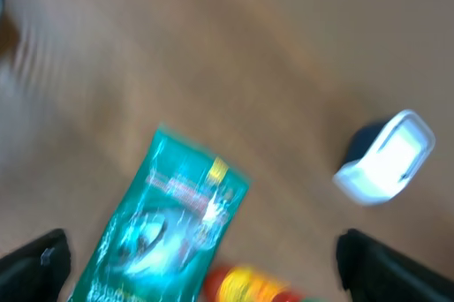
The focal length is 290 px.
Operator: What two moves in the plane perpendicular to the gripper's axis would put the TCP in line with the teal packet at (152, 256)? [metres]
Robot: You'd move 0.058 meters left and 0.170 meters down.
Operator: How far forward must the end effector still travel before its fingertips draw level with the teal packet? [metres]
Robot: 0.151 meters.
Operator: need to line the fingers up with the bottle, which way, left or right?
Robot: The answer is right.
